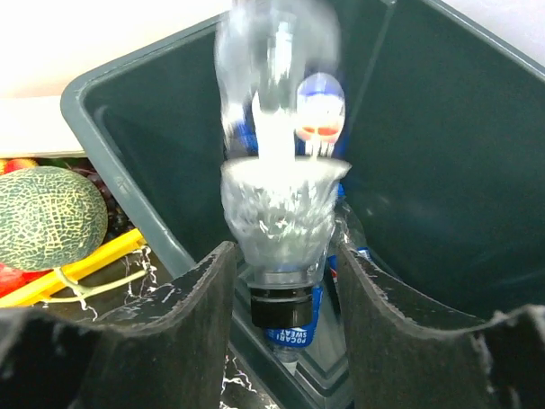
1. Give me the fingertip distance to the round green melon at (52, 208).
306 millimeters.
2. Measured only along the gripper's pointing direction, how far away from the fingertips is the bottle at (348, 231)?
205 millimeters.
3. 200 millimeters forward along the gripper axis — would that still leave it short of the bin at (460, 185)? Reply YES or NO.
NO.
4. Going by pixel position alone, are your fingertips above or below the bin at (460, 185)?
Below.
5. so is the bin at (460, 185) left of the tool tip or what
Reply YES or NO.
NO.
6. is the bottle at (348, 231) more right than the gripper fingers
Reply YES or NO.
YES.
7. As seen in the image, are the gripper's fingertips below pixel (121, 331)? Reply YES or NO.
NO.
